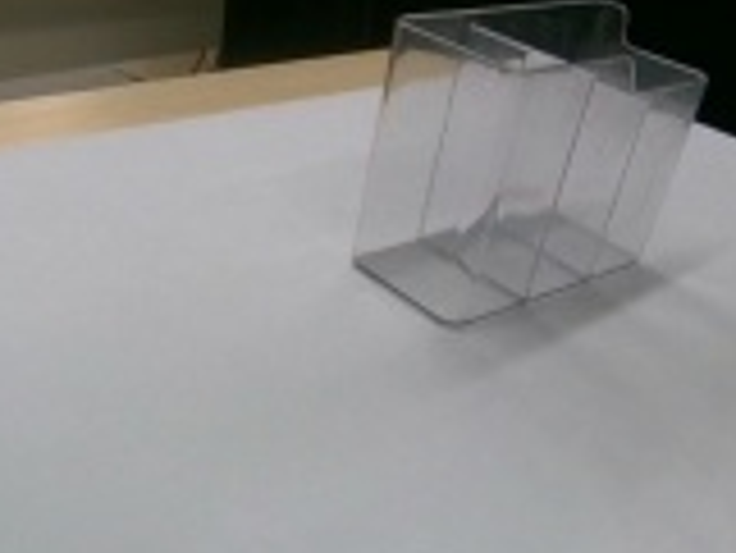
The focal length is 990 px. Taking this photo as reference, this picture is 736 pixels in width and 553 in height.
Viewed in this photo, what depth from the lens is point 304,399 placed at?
0.31 meters

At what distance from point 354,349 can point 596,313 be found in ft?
0.35

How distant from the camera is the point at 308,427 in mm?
304

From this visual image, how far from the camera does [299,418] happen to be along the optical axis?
30.6 centimetres

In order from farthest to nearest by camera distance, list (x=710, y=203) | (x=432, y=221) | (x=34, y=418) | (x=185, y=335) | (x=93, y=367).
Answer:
1. (x=710, y=203)
2. (x=432, y=221)
3. (x=185, y=335)
4. (x=93, y=367)
5. (x=34, y=418)

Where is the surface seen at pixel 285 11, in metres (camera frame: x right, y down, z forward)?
(-0.127, -0.398, 1.487)

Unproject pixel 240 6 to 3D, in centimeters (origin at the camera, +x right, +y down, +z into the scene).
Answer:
(-19.4, -40.3, 146.9)

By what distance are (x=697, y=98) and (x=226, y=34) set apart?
3.867 feet

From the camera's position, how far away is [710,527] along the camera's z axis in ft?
0.98

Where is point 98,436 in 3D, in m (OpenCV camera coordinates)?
(-0.078, 0.047, 0.279)

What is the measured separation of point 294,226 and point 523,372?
4.69 inches

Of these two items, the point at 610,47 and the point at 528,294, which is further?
the point at 610,47

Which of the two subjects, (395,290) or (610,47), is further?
(610,47)

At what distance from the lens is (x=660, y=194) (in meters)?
0.43

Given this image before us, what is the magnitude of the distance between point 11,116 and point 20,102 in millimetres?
18

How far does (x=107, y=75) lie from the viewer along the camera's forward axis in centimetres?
174.8

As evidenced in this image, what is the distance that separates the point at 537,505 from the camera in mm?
294

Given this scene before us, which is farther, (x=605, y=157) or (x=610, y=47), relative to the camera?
(x=610, y=47)

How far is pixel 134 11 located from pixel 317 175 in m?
1.41

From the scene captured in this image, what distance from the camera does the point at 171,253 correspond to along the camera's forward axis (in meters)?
0.38

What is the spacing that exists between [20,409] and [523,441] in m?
0.15

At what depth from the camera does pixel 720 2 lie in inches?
42.65

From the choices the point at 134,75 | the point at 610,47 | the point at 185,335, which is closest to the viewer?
the point at 185,335
